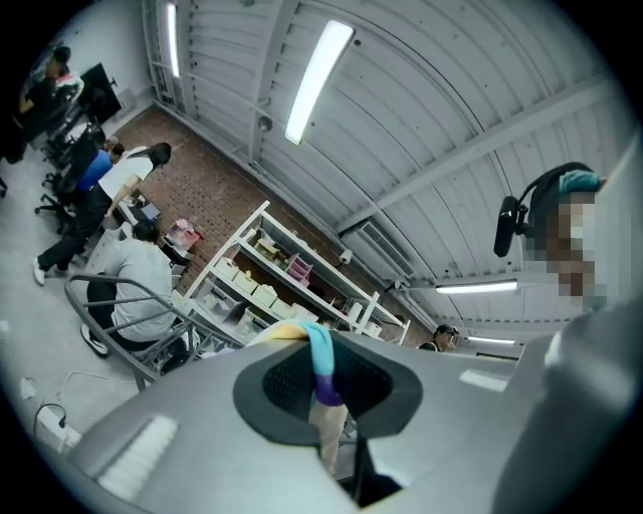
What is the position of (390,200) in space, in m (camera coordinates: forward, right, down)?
(1.597, 0.803, -0.658)

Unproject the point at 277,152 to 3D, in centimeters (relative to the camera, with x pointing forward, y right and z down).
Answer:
(210.4, -68.4, -169.2)

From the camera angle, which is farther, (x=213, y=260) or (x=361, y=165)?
(x=361, y=165)

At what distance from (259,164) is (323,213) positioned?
1523mm

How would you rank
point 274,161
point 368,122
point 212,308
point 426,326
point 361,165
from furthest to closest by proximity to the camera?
point 426,326
point 274,161
point 361,165
point 212,308
point 368,122

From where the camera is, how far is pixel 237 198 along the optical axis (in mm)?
2164

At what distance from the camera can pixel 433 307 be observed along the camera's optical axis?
130.13 inches

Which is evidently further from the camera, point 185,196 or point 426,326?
point 426,326

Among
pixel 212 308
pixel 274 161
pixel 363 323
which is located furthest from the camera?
pixel 274 161

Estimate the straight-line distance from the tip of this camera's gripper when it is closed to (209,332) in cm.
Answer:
74.1

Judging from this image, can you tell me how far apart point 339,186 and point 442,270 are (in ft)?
7.27

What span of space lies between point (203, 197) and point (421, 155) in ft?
9.58

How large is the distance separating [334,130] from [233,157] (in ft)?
5.86

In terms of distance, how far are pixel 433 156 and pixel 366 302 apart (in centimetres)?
204.3

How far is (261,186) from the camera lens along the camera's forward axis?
235.2cm

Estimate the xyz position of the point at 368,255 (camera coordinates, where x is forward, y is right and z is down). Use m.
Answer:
(2.588, 0.835, -0.031)

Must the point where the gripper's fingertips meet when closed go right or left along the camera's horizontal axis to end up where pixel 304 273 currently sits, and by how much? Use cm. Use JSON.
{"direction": "left", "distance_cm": 19.1}

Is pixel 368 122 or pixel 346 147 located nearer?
pixel 368 122

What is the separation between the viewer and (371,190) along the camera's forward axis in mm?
1847

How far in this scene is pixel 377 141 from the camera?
127.8 centimetres

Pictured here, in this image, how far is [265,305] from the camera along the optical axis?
5.096ft

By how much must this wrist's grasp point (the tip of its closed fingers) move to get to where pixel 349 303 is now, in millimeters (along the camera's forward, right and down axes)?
(2412, 484, 747)

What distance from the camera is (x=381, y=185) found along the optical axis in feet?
5.58

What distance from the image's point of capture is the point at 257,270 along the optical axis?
6.966 ft

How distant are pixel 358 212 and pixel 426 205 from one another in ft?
3.14

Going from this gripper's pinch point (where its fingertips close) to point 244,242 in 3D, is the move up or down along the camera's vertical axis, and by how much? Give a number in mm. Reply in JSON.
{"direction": "up", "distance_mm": 215}

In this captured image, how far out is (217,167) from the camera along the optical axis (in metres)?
2.07
